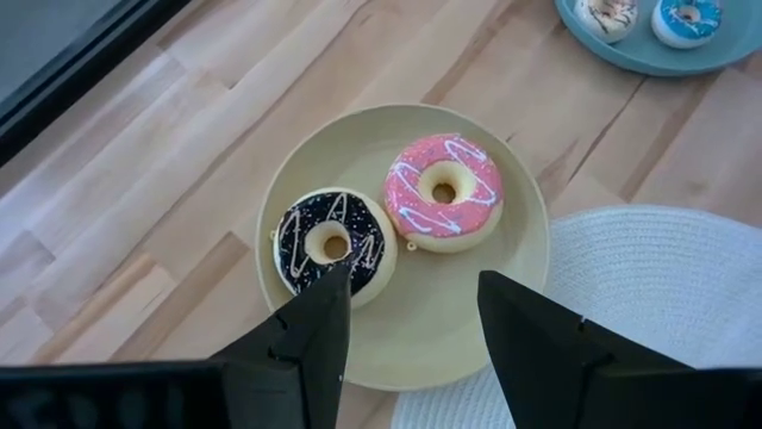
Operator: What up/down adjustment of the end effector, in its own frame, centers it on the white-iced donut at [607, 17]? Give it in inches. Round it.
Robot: Move the gripper 4 inches up.
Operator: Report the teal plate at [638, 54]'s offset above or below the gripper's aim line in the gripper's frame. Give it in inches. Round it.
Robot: Move the gripper 3 inches up.
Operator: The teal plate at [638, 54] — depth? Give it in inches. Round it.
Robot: Approximately 12 inches.
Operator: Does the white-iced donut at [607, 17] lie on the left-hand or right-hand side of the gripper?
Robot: Hmm, right.
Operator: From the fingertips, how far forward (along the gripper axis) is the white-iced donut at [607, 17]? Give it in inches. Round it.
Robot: 10 inches.
